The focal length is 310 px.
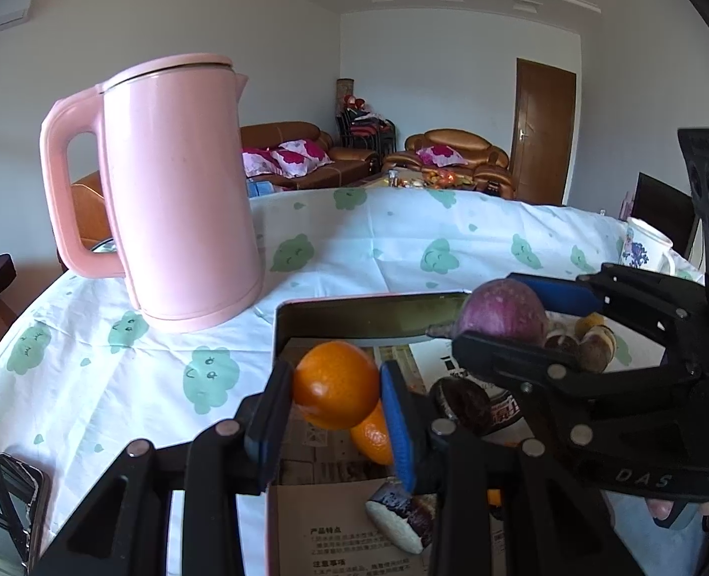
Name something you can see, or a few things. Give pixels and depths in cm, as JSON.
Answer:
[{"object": "tray", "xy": [369, 312], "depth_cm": 22.3}]

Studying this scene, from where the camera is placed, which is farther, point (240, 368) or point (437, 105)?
point (437, 105)

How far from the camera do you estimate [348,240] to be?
36.5 cm

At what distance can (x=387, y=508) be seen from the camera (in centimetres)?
10.0

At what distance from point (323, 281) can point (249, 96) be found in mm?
3188

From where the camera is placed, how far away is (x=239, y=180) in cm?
24.4

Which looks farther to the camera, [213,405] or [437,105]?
[437,105]

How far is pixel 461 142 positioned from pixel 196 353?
3.958 meters

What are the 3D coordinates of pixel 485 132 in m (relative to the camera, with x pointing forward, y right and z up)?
(3.519, 1.817, 2.117)

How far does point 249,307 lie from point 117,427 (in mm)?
162

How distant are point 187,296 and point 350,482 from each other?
19.3cm

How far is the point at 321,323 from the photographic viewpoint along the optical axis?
0.222 metres

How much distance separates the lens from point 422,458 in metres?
0.070

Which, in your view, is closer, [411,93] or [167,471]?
[167,471]

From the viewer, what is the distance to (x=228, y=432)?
72 mm

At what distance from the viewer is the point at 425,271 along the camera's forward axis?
1.121 feet

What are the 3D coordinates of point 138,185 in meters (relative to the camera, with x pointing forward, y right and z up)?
(0.175, -0.158, 0.077)

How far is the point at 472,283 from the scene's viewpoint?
32.2 centimetres
